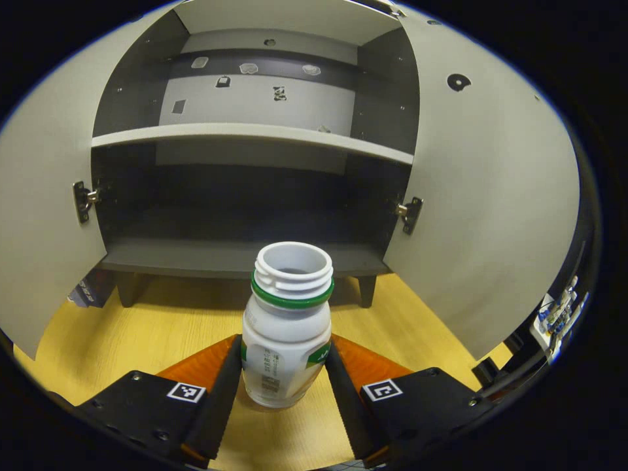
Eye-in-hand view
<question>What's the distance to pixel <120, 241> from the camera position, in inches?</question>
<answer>The distance between the lens and pixel <120, 241> is 8.8 in.</answer>
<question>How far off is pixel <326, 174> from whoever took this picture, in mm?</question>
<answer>Seen from the camera, pixel <326, 174> lies at a depth of 495 mm.</answer>
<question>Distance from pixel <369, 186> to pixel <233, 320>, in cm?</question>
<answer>Measured point to point, pixel <233, 320> and pixel <369, 186> are 37.5 cm apart.</answer>
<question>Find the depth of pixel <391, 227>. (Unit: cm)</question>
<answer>The camera sees pixel <391, 227> at a depth of 32.4 cm.</answer>
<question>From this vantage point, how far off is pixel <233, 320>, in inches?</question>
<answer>From the viewpoint of this photo, pixel <233, 320> is 12.1 in away.</answer>
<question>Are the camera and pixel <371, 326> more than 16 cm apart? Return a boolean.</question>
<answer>True</answer>
